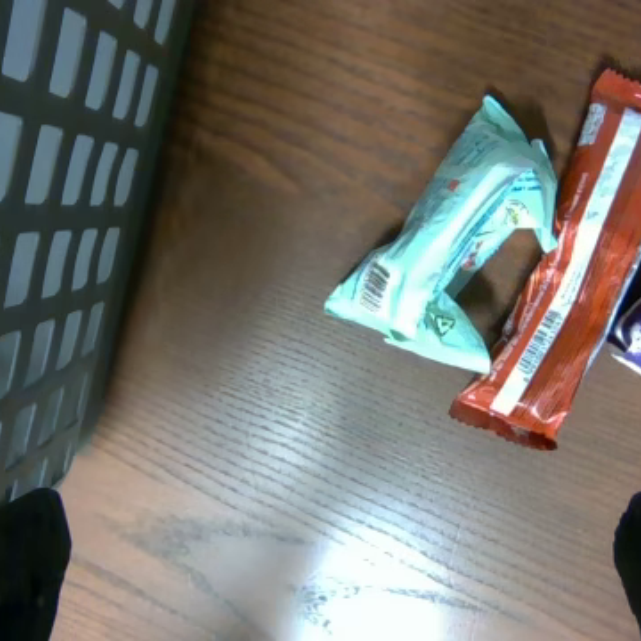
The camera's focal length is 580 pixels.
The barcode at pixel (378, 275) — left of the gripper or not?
No
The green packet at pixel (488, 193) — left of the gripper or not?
No
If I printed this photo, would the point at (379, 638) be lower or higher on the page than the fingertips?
Lower.
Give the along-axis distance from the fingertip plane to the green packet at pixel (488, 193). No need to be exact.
17 centimeters.
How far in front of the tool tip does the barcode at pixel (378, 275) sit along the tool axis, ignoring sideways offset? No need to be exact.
Approx. 17 centimeters.
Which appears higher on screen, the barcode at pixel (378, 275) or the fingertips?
The barcode at pixel (378, 275).
